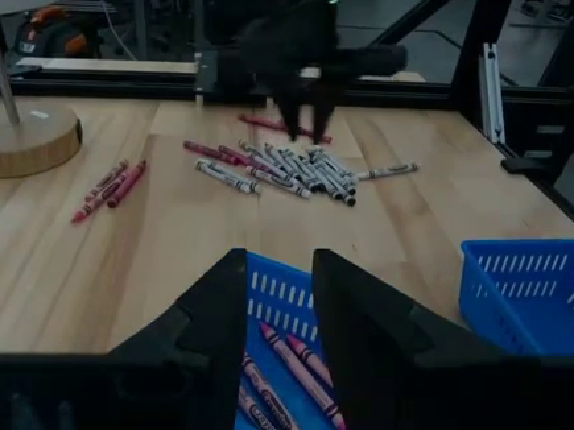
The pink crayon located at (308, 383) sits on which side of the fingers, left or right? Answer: Right.
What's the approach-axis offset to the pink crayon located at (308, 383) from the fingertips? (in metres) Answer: ~0.119 metres.
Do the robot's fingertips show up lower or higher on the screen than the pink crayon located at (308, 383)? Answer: Higher.
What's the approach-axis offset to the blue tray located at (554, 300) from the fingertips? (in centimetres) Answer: ~20.1 centimetres.
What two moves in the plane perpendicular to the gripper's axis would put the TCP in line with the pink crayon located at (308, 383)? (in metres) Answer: Right 0.028 metres, then down 0.150 metres.
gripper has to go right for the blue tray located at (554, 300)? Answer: Yes.
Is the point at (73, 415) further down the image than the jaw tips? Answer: Yes.
